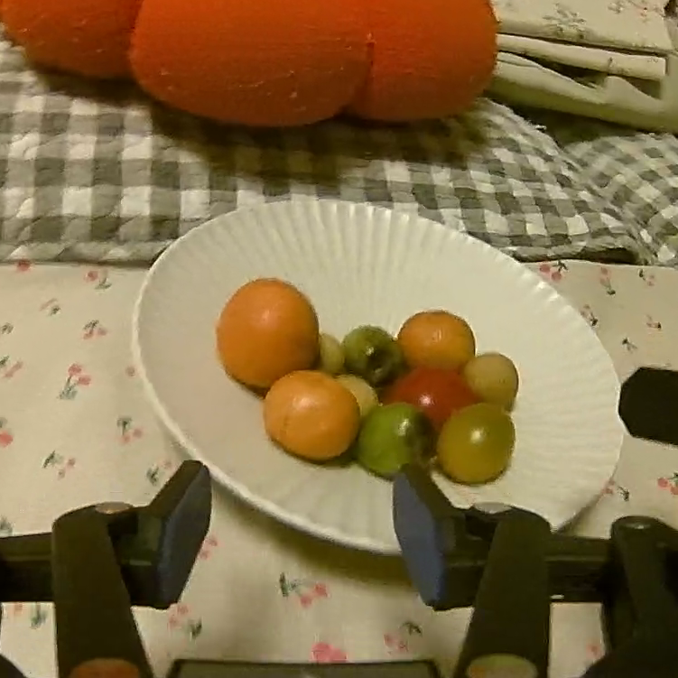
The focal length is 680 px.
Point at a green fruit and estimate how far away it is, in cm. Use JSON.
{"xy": [394, 436], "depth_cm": 23.4}
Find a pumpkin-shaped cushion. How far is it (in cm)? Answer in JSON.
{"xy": [238, 24], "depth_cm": 31.1}
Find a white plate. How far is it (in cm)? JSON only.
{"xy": [368, 264], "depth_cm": 34.1}
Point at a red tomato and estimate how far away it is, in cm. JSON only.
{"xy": [439, 391], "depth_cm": 26.1}
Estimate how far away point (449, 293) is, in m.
0.336
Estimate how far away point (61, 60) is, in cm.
33.9
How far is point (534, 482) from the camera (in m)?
0.242
